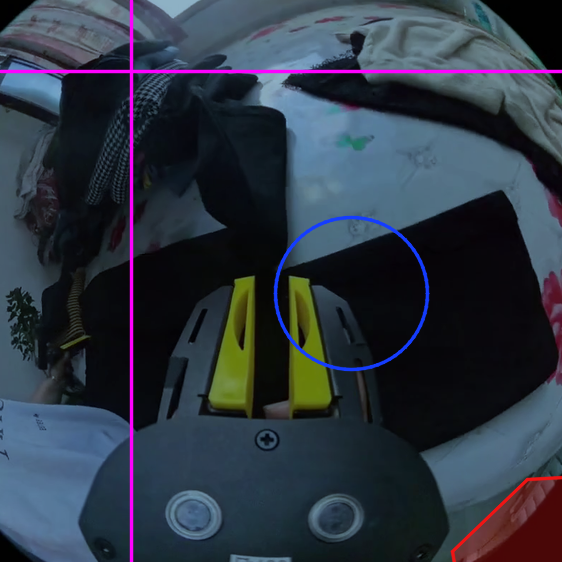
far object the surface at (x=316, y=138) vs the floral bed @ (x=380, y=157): the surface at (x=316, y=138)
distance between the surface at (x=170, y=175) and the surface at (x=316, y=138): 0.37 metres
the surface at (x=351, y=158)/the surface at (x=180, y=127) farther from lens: the surface at (x=180, y=127)
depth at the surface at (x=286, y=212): 0.27 metres
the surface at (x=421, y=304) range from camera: 0.19 metres
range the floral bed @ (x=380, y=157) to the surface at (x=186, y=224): 0.38 metres
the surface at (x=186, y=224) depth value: 0.38 metres
